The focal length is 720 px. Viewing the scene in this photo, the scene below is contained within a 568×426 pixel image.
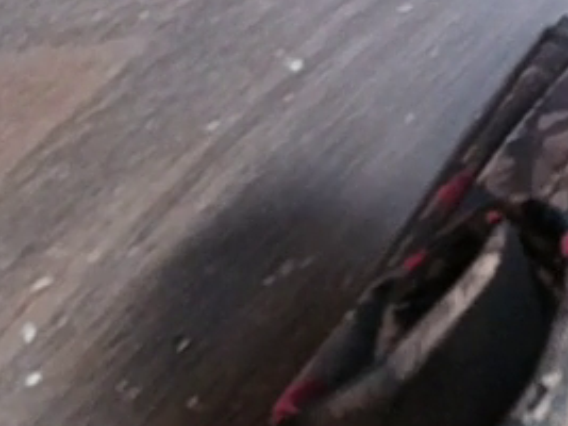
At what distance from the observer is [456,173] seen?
0.164m

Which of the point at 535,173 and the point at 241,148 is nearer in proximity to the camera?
the point at 241,148

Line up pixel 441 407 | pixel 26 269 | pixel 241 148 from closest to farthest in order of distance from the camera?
pixel 441 407
pixel 26 269
pixel 241 148

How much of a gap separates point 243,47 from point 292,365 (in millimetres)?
64

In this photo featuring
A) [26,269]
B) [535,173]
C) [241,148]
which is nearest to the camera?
[26,269]

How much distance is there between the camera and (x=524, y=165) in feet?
0.548

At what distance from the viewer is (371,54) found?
0.537ft

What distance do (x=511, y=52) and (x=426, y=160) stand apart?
0.202ft

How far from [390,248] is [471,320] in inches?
2.54

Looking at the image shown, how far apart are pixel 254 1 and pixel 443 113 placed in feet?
0.176

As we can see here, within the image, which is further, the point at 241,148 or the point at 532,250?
the point at 241,148

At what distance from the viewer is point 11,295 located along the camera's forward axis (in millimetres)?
102

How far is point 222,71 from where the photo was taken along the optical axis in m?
0.138

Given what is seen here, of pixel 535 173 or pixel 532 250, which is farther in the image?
pixel 535 173

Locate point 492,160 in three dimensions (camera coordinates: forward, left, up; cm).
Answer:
(16.9, -5.0, 1.3)

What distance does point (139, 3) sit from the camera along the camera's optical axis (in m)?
0.134

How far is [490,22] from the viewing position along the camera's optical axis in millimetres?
198

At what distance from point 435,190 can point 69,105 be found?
82 mm

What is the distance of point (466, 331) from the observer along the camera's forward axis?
8.0cm

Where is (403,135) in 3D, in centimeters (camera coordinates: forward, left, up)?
(15.9, -2.7, 1.8)

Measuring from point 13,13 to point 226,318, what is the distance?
66mm

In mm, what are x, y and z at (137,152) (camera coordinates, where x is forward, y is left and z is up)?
(122, 25, 11)

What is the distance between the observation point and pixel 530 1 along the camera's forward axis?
0.217 m
